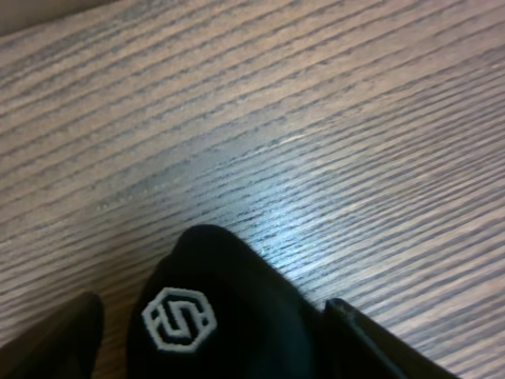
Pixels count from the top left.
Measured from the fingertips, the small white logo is 0.01 meters away.
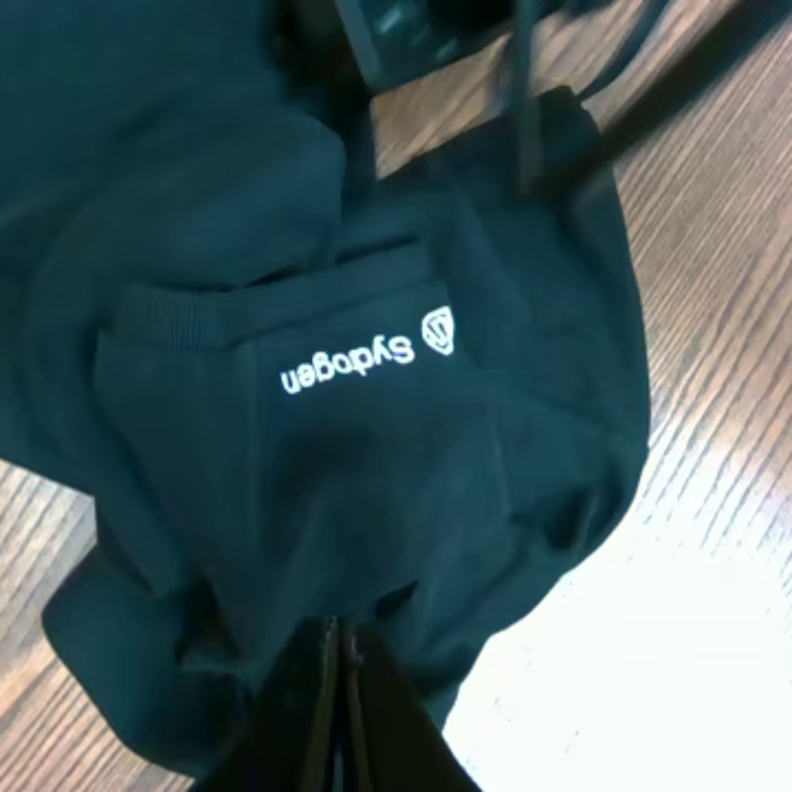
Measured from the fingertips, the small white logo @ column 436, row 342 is 0.19 meters away.
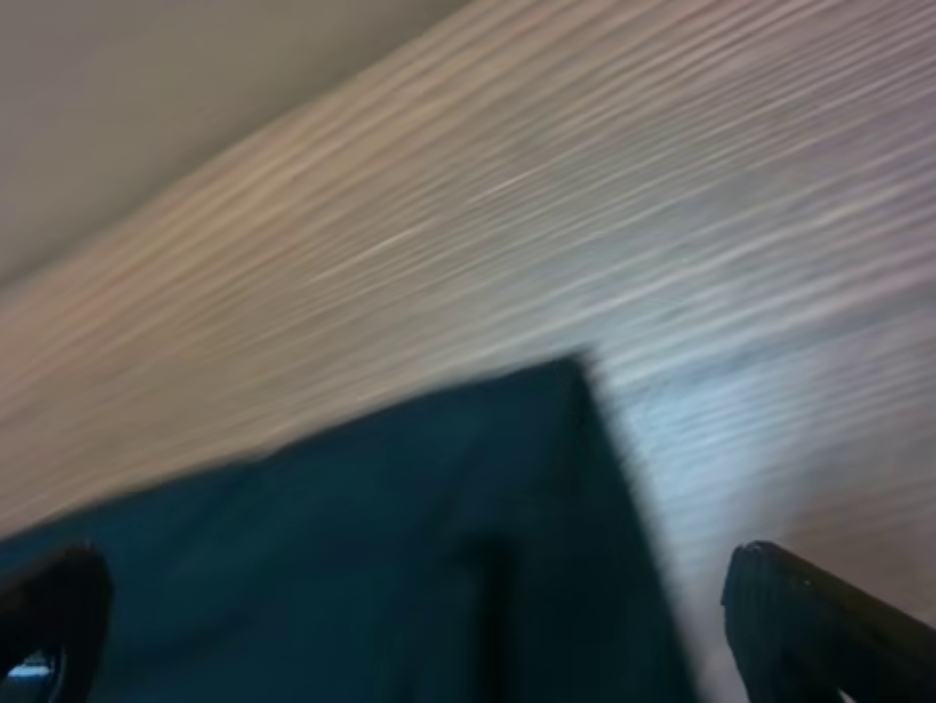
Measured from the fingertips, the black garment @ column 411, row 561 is 0.14 meters away.
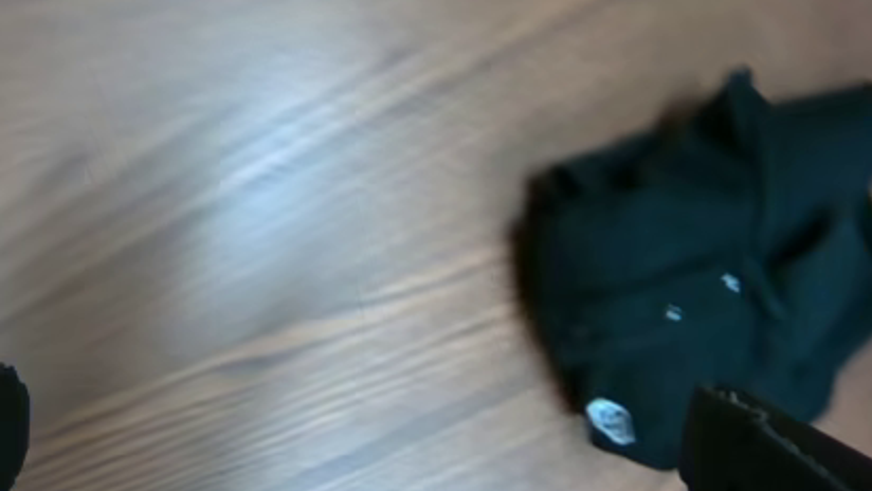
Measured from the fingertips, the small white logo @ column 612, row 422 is 0.31 meters away.
